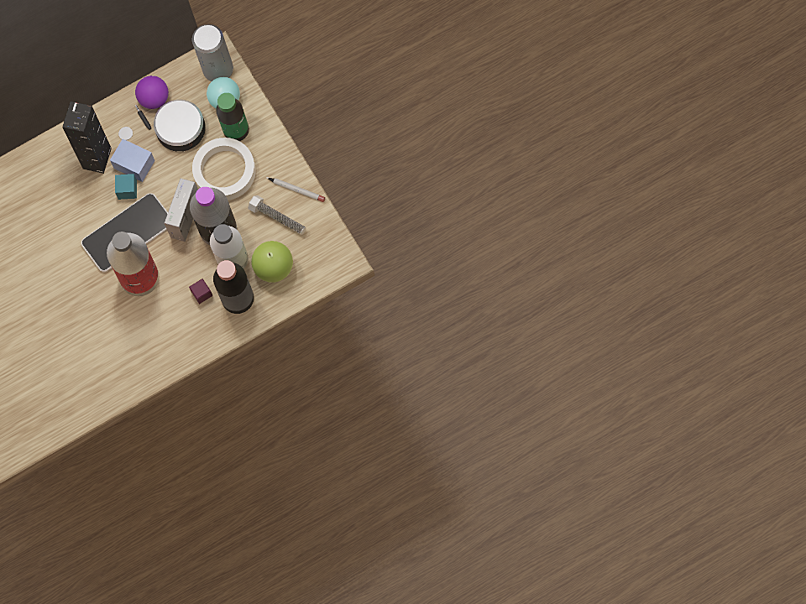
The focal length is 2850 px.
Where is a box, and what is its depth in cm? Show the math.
Position in the image: (180, 210)
Edge pixels: (173, 237), (191, 181)
Size in the image = sqrt((191 - 173)**2 + (237 - 181)**2) = 59 px
Real size ~ 9.9 cm
Distance = focal length * real size / size in the image = 2850 * 9.9 / 59 = 478.2 cm
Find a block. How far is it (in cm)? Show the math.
Position in the image: (132, 159)
Edge pixels: (115, 151), (149, 169)
Size in the image = sqrt((149 - 115)**2 + (169 - 151)**2) = 38 px
Real size ~ 6.5 cm
Distance = focal length * real size / size in the image = 2850 * 6.5 / 38 = 487.5 cm
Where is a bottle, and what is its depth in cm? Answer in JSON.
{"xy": [232, 117], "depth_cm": 474.8}
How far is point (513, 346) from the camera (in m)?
5.412
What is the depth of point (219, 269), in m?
4.610
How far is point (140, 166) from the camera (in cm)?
479.6
